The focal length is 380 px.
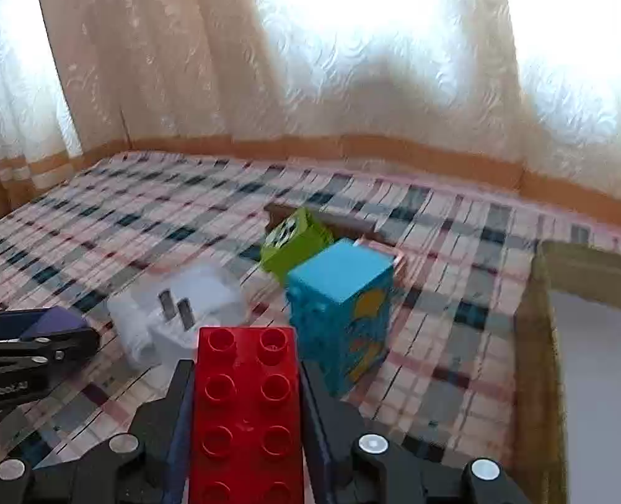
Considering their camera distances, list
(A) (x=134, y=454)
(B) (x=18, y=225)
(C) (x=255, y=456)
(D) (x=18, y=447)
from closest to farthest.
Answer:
(A) (x=134, y=454), (C) (x=255, y=456), (D) (x=18, y=447), (B) (x=18, y=225)

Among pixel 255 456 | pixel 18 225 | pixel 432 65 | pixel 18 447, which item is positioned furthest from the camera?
pixel 18 225

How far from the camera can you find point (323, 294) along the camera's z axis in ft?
0.496

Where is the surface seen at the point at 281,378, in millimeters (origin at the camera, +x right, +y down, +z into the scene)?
(-8, 36, 105)

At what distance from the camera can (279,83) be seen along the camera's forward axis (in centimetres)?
40.6

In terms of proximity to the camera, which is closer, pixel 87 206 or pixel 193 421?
pixel 193 421

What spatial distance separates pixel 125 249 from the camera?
1.038ft

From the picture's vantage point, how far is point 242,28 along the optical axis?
377mm

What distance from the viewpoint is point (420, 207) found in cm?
34.7

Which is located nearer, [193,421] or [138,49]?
[193,421]

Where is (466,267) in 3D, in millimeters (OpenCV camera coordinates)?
(117, 10, 267)

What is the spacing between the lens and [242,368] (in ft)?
0.351

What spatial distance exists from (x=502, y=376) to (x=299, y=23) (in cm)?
36.8

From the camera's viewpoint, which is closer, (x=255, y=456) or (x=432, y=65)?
(x=255, y=456)

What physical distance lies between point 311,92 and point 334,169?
0.092 m

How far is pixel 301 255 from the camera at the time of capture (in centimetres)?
23.8

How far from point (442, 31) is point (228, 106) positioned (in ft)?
0.936

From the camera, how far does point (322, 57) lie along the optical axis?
38.1cm

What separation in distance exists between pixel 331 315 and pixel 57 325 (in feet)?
0.557

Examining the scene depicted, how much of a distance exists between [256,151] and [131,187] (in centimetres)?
17.1

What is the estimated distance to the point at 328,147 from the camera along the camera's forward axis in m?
0.441

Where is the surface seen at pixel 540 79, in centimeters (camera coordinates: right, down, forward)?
(22.1, -15.9, 28.1)

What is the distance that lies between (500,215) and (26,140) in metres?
0.842
